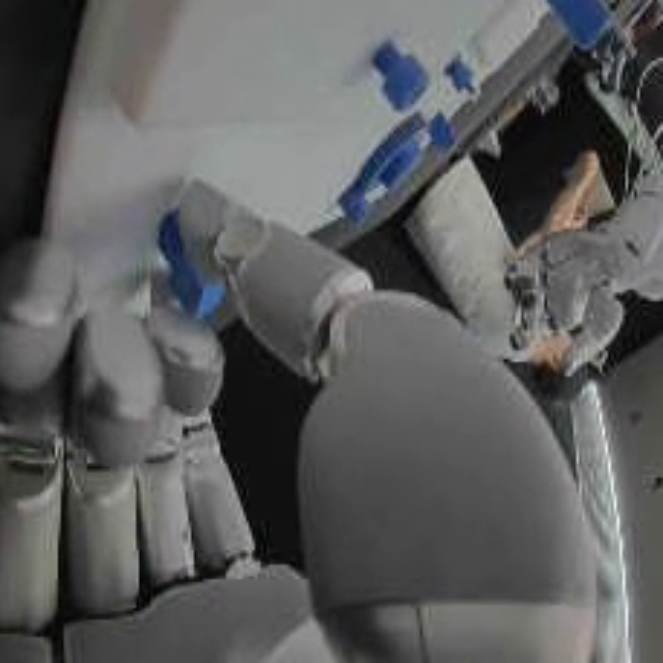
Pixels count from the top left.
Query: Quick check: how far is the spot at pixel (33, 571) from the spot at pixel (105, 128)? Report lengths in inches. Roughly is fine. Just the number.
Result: 3
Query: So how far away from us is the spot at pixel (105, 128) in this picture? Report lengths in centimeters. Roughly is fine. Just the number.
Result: 7
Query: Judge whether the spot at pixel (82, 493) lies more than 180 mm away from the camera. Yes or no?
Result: no
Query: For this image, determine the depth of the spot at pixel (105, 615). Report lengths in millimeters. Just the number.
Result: 74
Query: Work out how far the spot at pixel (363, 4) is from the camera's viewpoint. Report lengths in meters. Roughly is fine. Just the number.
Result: 0.08
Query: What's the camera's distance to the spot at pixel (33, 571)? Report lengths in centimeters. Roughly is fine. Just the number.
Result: 6
